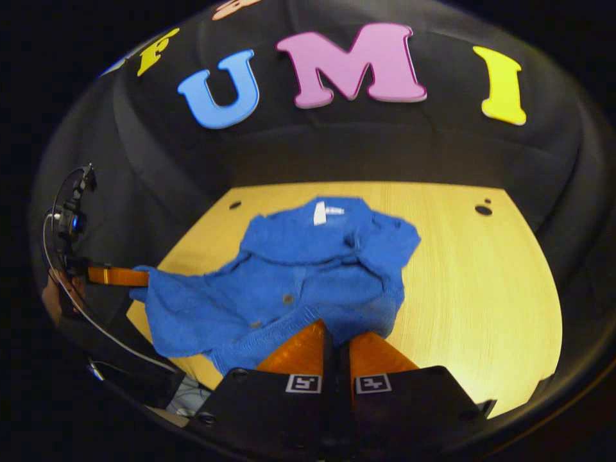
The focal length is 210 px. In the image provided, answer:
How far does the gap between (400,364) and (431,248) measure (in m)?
0.400

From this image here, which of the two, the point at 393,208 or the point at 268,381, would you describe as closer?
the point at 268,381

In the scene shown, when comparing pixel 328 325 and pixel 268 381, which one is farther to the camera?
pixel 328 325

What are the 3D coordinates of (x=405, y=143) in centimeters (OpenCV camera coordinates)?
(26.2, -28.1, 47.6)

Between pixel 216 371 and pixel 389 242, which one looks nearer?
pixel 216 371

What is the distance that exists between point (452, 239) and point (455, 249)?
1.37 inches

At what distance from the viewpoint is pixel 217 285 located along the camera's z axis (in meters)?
0.454

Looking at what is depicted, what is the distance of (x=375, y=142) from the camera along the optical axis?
50.7 centimetres

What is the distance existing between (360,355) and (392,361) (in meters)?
0.018

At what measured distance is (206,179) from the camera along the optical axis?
0.803m

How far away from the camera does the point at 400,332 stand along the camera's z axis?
0.892ft

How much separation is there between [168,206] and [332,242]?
0.916 m

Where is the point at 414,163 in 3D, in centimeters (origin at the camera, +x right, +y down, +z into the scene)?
(31.2, -23.4, 52.1)

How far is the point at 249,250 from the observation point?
0.500 m

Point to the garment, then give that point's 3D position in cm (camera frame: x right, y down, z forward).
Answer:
(303,282), at (-1.0, 11.7, 39.9)

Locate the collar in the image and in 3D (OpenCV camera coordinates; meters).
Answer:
(303,240), at (-0.010, 0.025, 0.495)

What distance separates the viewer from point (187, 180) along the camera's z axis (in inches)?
31.32

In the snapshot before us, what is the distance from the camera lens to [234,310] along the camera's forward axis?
373 mm

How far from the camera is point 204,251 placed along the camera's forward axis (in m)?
0.590
